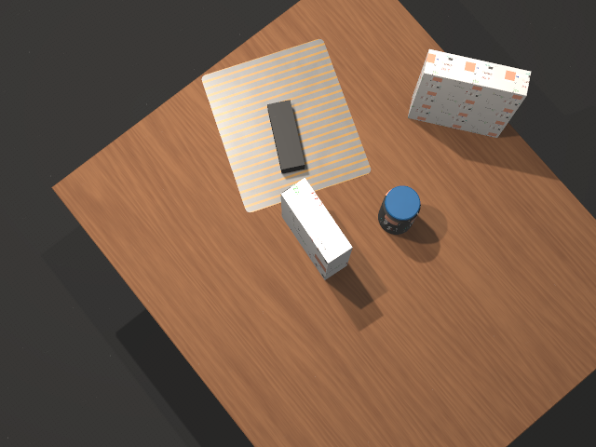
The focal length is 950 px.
**Question:** What distance is the box located at (315,229) from the camera at (m)? Roughly is fine.
**Answer:** 1.9 meters.

**Question:** Tell me the distance from the viewpoint to the point at (69,49). Measure in m. Roughly is fine.
**Answer:** 3.0 meters.

**Question:** How far does the camera sit from the block located at (286,136) (m)? Roughly is fine.
**Answer:** 2.1 meters.

**Question:** does the point at (386,288) sit closer to the lens than the point at (103,120) does
**Answer:** Yes.

